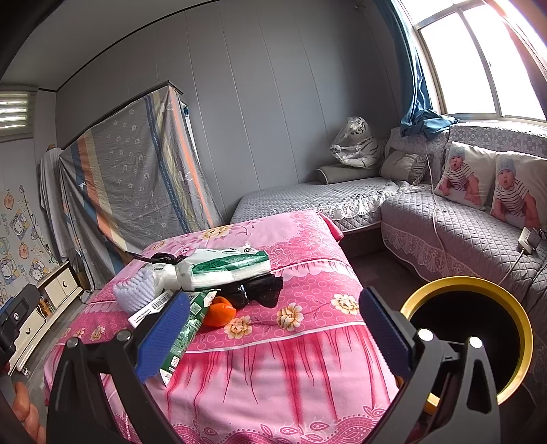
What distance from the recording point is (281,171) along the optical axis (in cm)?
204.2

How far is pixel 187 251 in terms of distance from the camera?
64.2cm

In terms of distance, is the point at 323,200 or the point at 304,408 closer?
the point at 304,408

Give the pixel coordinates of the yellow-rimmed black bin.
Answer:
(506, 310)

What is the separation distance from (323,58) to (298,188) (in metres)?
1.50

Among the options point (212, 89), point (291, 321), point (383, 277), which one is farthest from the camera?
point (212, 89)

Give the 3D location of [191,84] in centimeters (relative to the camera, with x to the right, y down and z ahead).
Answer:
(-83.3, -150.3, 163.2)

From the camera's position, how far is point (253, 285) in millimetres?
355

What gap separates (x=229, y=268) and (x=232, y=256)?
23mm

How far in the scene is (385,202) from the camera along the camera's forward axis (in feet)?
3.63

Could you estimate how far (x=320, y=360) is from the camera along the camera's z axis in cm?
20.8

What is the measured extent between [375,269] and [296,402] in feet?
3.99

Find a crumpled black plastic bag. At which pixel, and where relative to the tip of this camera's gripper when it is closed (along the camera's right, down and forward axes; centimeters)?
[260,290], offset (-2.4, 6.3, 22.0)

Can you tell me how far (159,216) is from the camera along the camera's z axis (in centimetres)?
154.4

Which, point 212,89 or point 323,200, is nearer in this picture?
point 323,200

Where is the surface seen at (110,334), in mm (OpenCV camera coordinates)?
(-337, 211, 296)

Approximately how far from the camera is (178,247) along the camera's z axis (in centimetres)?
69.8

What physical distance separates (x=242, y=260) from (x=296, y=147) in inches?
73.43

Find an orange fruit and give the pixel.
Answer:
(221, 311)

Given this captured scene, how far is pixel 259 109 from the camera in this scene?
1804 mm
